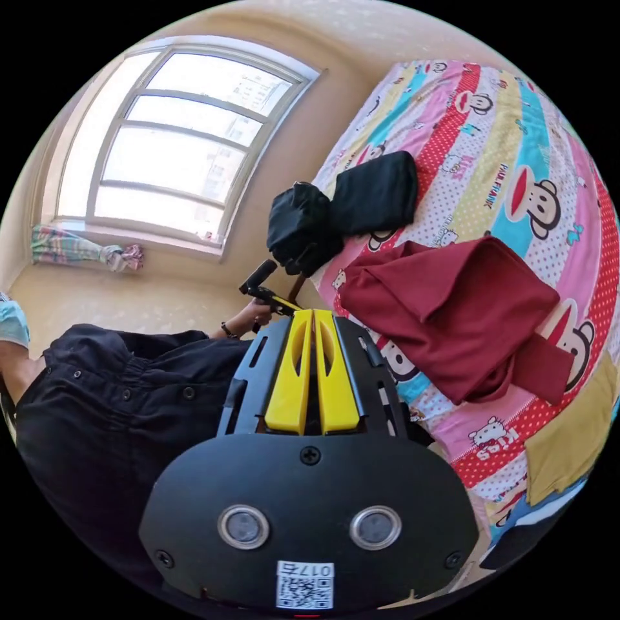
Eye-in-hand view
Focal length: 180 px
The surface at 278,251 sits 24.9 in from the camera.
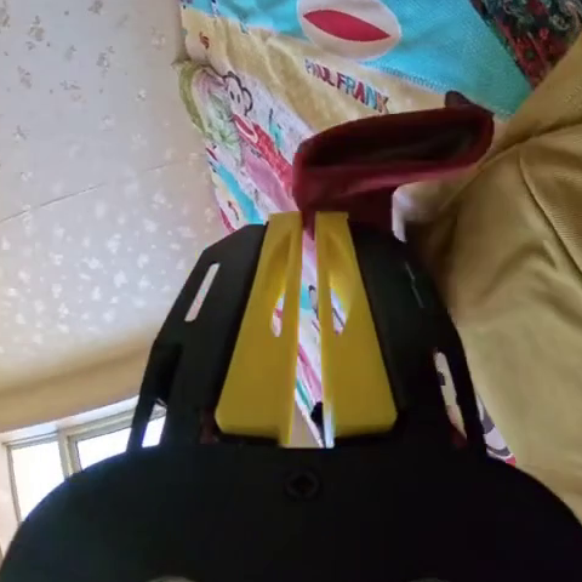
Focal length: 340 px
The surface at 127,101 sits 37.9 in from the camera.
